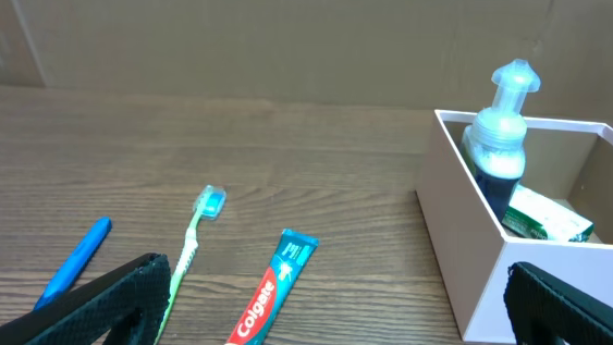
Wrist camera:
Is the target, the green toothbrush, left or right of where the fingers are?
A) right B) left
B)

Robot, how far forward along the gripper's pointing direction is the green toothbrush from your fingertips?
A) 16.1 centimetres B) 22.9 centimetres
B)

Should the end effector go left or right so it's aligned with the toothpaste tube located at (297, 245)?
A) right B) left
B)

Is the toothpaste tube located at (297, 245) still farther away than 9 centimetres along the line the tool tip is pointing?
A) No B) Yes
B)

